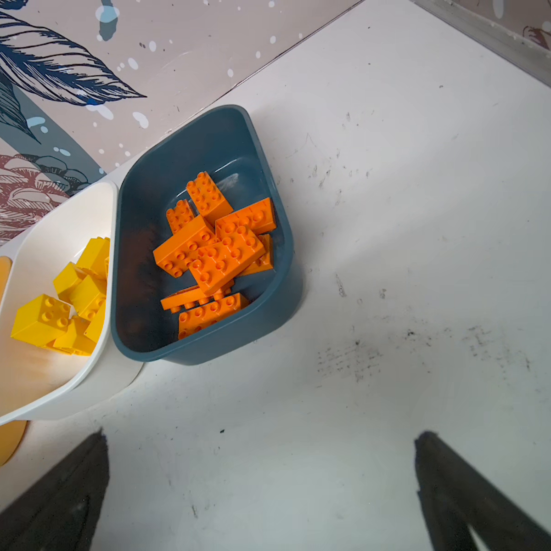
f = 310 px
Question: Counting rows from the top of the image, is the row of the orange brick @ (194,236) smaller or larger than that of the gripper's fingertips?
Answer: The row number is smaller for the orange brick @ (194,236).

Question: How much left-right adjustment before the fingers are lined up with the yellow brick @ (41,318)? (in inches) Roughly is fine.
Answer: Probably 9 inches to the left.

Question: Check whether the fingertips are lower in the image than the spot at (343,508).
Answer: No.

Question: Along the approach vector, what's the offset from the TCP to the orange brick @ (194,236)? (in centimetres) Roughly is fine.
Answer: About 23 centimetres, forward only.

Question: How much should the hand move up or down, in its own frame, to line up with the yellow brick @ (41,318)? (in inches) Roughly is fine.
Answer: The gripper should go 3 inches down.

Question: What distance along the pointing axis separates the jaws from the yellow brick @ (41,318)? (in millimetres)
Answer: Close to 191 millimetres.

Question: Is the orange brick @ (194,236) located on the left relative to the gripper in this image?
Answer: Yes

